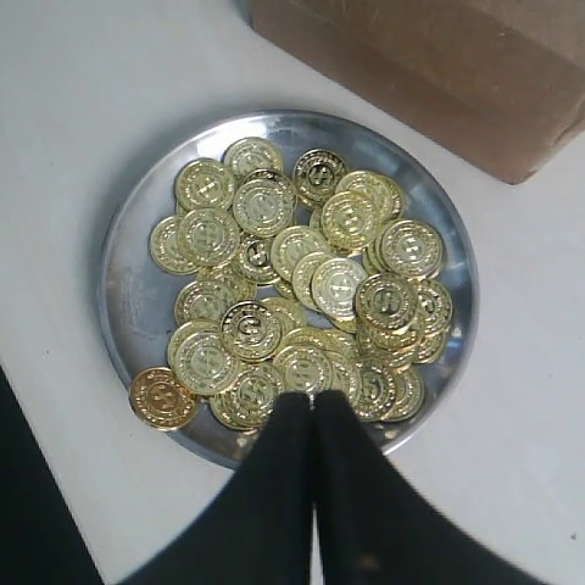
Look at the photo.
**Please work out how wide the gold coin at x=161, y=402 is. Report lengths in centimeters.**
About 2 centimeters.

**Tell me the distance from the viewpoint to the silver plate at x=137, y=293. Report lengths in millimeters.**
That's 321 millimeters.

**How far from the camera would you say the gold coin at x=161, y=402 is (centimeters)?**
Depth: 30 centimeters.

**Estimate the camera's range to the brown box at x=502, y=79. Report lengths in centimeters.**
I'd estimate 30 centimeters.

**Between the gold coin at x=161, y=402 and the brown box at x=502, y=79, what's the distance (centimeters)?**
It comes to 23 centimeters.

